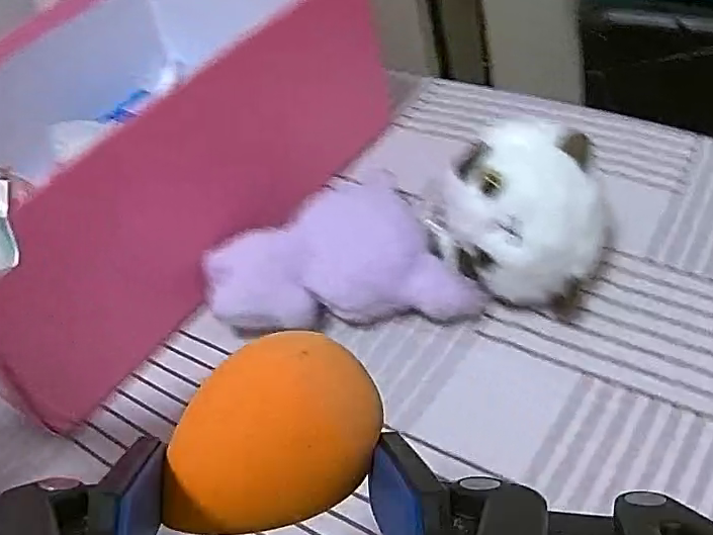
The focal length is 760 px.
### Is `depth(the orange egg-shaped sponge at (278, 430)) - depth(the plush toy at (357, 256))` negative or positive?
Negative.

### Using a camera frame where z increases straight out from the lens, is the z value of the plush toy larger than that of the orange egg-shaped sponge?
Yes.

### With y growing downward, would a filter keeping objects whose y is smaller than the y of the plush toy keep the orange egg-shaped sponge?
No.

### If y grows downward from the top of the photo, does the orange egg-shaped sponge have a bigger y than the plush toy?
Yes.

